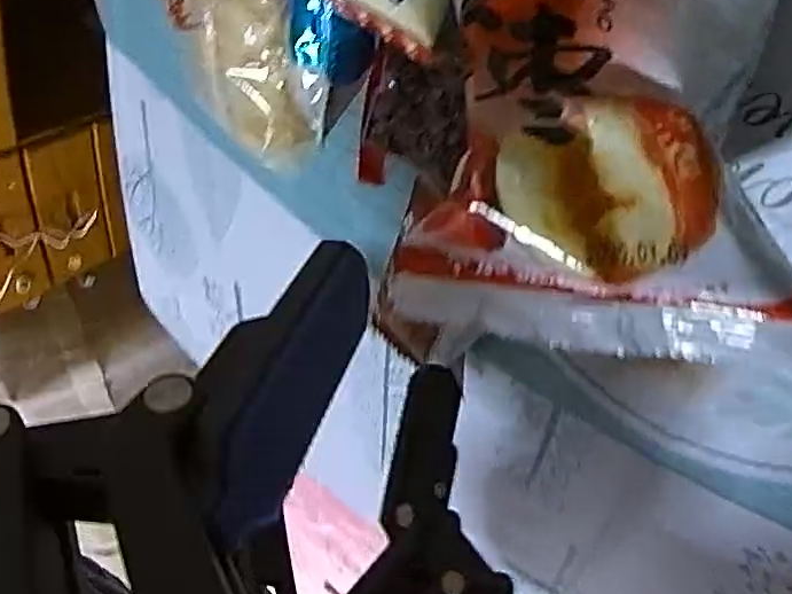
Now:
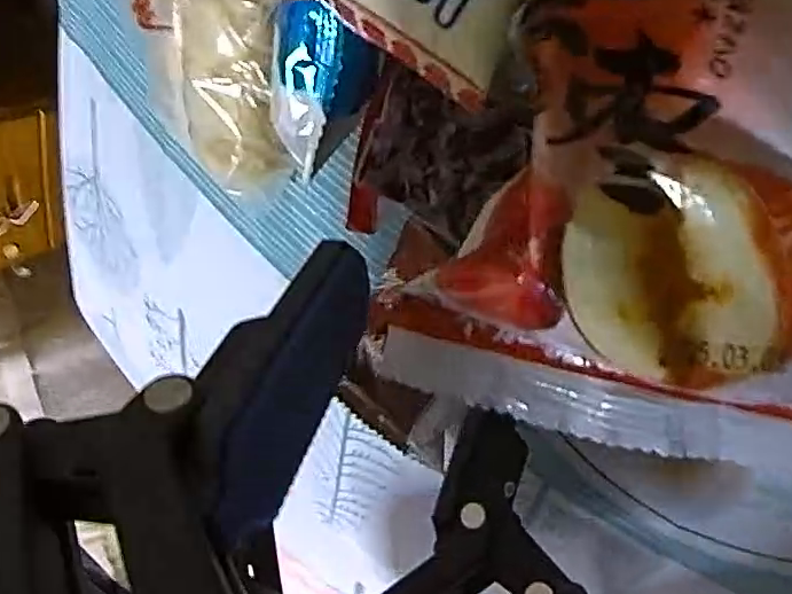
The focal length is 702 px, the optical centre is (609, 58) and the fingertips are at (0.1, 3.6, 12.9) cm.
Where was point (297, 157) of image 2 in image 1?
[313, 124]
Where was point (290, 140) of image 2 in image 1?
[307, 110]
